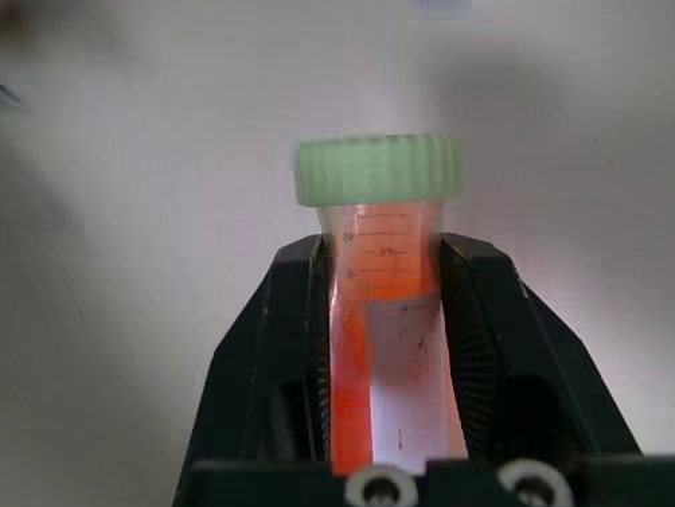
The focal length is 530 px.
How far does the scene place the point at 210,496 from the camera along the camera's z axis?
0.06 m

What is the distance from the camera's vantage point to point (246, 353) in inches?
2.71

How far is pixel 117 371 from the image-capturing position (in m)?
0.19

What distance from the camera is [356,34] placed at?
178 mm

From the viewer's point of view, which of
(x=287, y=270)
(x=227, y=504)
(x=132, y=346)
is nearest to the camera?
(x=227, y=504)

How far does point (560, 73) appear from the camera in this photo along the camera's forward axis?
0.16 m

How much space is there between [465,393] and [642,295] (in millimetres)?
91

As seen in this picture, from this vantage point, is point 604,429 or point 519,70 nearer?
point 604,429

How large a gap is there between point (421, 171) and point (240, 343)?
4.3cm

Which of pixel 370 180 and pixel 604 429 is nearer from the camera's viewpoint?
pixel 604 429

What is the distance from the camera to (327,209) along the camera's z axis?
100 mm

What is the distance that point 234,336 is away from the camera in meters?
0.07

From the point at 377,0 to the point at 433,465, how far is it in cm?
16.1

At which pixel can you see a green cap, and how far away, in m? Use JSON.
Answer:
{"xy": [381, 171], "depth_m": 0.091}

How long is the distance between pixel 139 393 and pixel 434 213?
0.14 meters

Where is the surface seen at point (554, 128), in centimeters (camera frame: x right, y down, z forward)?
(6.4, -3.7, 15.5)

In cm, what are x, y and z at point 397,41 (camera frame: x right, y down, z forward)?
(2.0, -7.1, 17.3)

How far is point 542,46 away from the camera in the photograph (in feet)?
0.52
